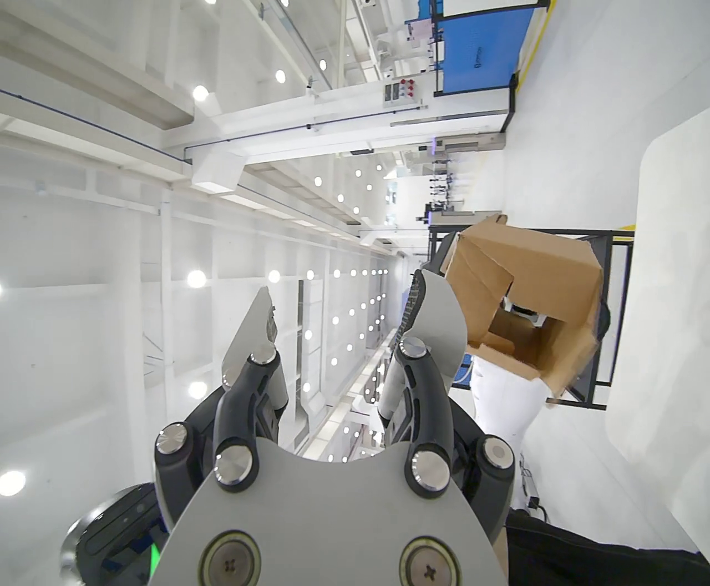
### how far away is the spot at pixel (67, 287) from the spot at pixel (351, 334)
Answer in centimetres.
Approximately 530 cm.

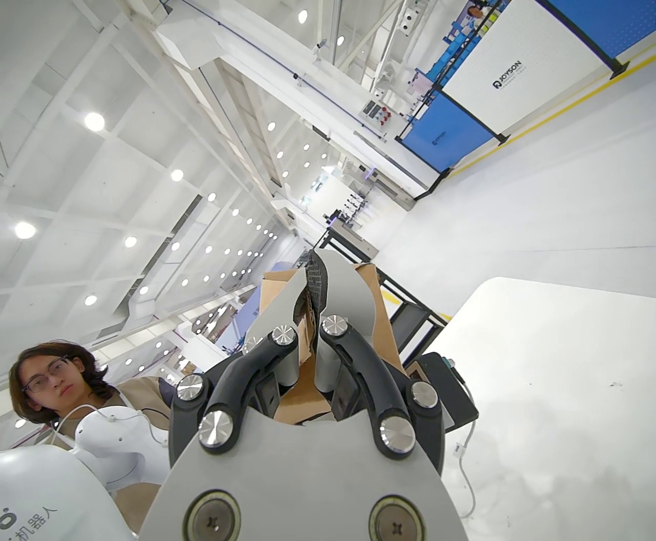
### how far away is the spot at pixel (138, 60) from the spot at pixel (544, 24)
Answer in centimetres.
Approximately 402 cm.

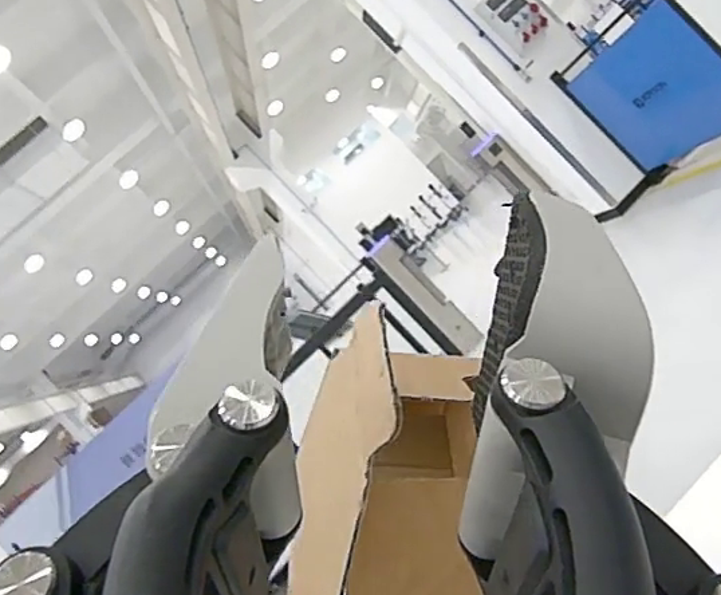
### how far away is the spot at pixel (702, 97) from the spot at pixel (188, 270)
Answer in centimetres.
Approximately 507 cm.

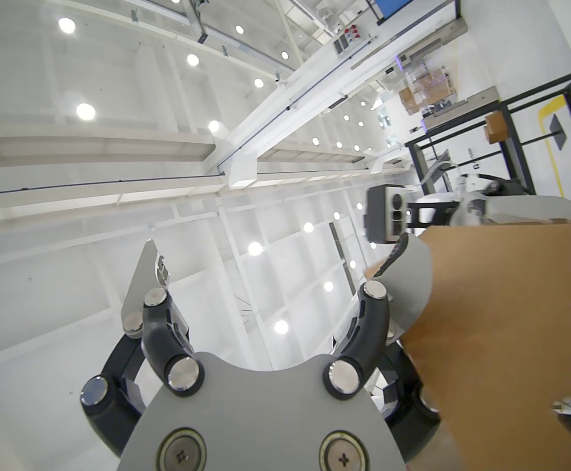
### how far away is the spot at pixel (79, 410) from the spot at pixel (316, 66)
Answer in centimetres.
Approximately 487 cm.

